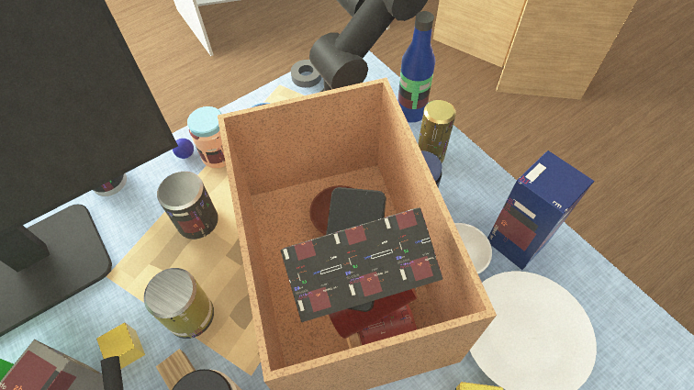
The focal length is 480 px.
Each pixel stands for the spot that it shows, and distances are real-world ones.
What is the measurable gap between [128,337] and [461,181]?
24.03 inches

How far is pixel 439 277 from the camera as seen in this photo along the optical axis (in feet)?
1.898

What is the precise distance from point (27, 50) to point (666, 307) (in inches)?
69.86

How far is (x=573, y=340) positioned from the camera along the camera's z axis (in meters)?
0.731

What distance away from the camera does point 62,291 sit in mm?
779

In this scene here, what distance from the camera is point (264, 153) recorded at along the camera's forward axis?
31.02 inches

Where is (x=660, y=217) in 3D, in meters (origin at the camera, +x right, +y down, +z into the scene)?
(1.087, 0.079, 1.714)

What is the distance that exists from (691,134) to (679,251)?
1.788ft

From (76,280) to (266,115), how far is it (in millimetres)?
425

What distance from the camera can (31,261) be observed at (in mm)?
799

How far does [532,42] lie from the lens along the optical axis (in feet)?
5.898

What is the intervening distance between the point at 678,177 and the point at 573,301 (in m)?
1.377

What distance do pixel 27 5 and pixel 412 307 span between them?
645mm

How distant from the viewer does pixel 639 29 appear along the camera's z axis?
2222 millimetres

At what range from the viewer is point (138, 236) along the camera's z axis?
0.841 m

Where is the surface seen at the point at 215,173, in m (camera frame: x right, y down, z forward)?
(-0.251, -0.040, 0.909)

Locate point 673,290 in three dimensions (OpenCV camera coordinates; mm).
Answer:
(1036, 303, 1577)

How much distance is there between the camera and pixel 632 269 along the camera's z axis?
5.302ft
